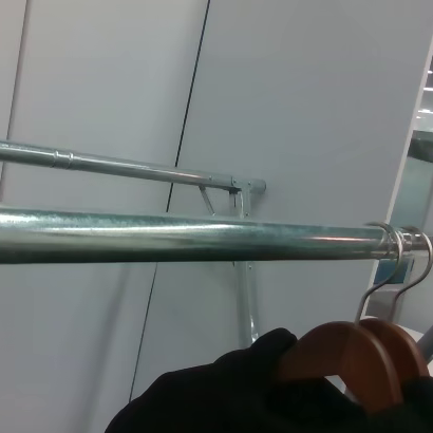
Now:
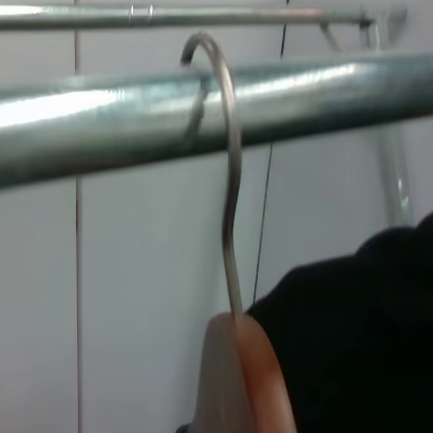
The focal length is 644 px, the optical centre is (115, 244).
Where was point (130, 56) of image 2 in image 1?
[45, 187]
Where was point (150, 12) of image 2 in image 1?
[71, 158]
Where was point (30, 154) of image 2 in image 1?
[36, 246]
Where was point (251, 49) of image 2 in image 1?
[144, 196]
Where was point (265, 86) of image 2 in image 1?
[158, 228]
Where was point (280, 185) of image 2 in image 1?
[158, 313]
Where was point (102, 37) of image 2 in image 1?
[25, 169]
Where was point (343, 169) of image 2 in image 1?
[210, 305]
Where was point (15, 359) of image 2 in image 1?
out of view
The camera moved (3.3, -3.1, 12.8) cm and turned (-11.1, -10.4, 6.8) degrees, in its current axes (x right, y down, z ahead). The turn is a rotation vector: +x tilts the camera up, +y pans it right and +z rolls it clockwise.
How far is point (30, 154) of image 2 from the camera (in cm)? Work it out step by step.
Same point in image 1: (36, 246)
Lens distortion: small
With the camera's turn undone = (36, 246) rotated by (11.1, 10.4, -6.8) degrees = (146, 123)
Disparity in x = 146 - 30 = 116 px
Pixels from centre = 146 - 115 = 31 px
Depth = (focal length * move right - pixels from centre * move ahead) / disparity = (644 * 3.3 - 31 * 12.8) / 116 = (2125.2 - 396.8) / 116 = 1728.4 / 116 = 14.9 cm
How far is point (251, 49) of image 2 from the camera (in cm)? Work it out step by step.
Same point in image 1: (144, 196)
Lens distortion: small
With the camera's turn undone = (144, 196) rotated by (11.1, 10.4, -6.8) degrees = (253, 54)
Disparity in y = 54 - 49 = 5 px, too small to triangulate
Depth by eye: about 102.6 cm
